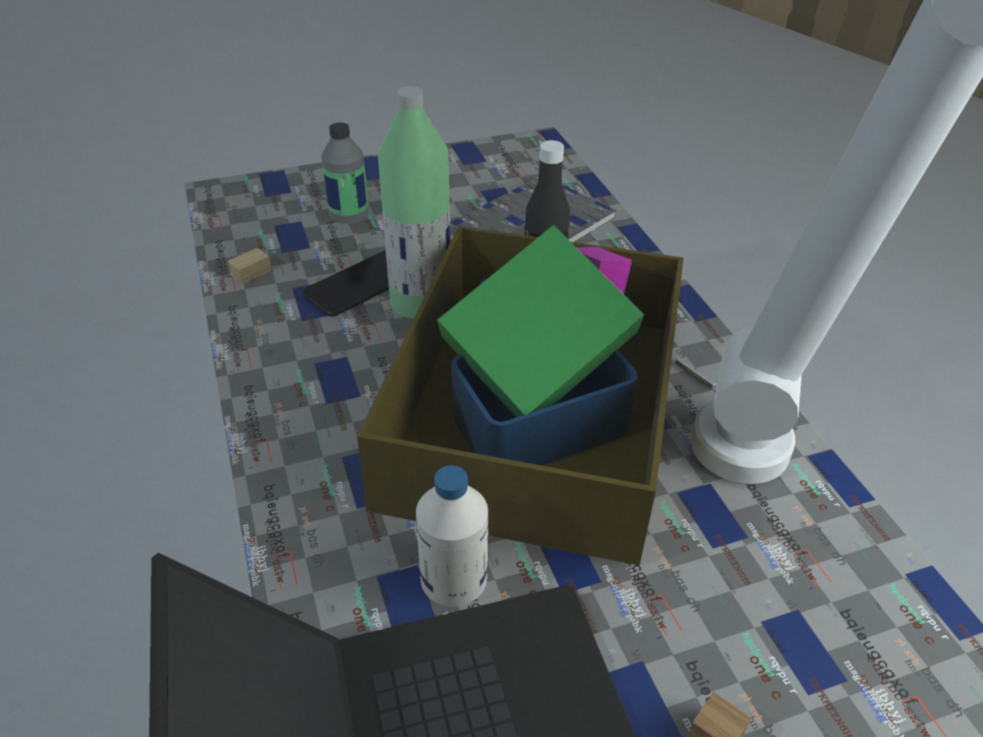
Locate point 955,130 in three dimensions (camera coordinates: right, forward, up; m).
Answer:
(1.782, 3.302, 0.914)

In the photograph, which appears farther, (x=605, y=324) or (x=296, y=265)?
(x=296, y=265)

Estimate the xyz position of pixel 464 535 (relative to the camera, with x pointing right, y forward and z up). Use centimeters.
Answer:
(-2.4, 78.8, -15.3)

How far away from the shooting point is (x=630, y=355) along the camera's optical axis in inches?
44.93

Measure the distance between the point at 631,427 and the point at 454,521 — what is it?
33.7 cm

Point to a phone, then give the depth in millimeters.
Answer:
(350, 286), 1239 millimeters

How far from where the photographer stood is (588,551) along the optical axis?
2.960 ft

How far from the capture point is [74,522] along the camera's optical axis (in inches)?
73.53

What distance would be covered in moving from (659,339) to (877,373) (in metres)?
1.35

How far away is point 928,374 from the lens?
2.26m

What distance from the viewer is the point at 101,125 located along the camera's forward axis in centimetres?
324.2

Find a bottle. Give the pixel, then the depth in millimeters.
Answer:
(452, 539), 786 millimeters

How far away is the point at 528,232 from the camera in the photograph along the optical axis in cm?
116.2

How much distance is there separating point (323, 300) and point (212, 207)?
33.7cm

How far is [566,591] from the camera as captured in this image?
86.0 cm

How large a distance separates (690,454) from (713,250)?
1787mm

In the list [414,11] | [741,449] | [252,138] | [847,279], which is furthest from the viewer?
[414,11]

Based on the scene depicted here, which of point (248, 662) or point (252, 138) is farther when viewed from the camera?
point (252, 138)

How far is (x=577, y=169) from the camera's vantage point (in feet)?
4.96
